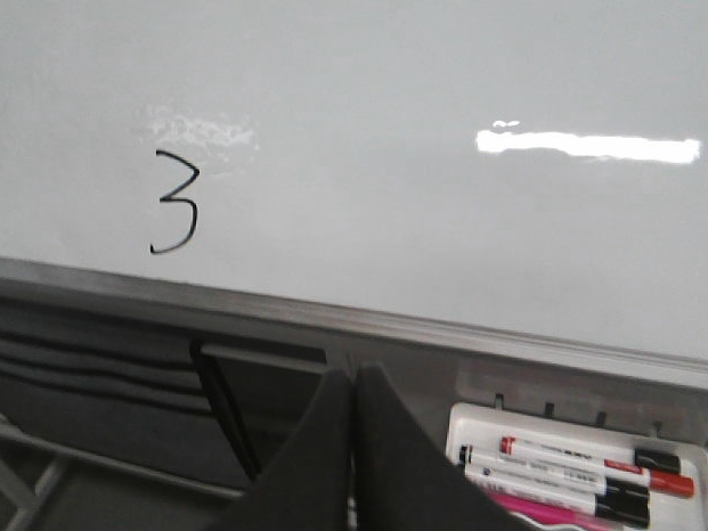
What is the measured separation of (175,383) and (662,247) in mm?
476

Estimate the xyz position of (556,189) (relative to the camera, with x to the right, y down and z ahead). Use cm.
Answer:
(12.5, -4.7, 34.5)

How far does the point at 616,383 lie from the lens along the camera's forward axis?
36.3 centimetres

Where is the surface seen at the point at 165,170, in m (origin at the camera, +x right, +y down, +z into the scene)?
(-0.143, -0.072, 0.425)

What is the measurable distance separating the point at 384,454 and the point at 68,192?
453 mm

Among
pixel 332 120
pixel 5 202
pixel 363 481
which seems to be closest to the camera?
pixel 363 481

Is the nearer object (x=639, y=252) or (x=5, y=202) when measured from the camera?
(x=639, y=252)

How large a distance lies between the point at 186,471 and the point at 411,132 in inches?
23.46

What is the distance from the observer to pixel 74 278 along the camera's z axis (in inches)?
18.53

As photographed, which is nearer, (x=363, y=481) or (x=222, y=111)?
(x=363, y=481)

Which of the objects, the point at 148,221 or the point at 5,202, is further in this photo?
the point at 5,202

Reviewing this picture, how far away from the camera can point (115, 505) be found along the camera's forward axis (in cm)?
124.4

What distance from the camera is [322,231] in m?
0.40

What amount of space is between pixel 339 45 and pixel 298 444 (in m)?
0.33

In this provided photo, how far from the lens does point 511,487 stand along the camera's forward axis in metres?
0.45

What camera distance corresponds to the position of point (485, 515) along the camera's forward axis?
6.5cm

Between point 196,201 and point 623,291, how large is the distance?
30.1cm

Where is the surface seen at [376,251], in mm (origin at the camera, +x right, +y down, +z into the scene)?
(16, -10, 387)

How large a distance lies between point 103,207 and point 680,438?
1.620 feet

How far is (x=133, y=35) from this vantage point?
0.41m

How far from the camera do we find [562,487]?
1.460ft

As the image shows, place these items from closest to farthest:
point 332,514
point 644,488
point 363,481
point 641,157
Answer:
point 332,514, point 363,481, point 641,157, point 644,488

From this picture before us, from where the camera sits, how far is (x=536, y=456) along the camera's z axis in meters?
0.46
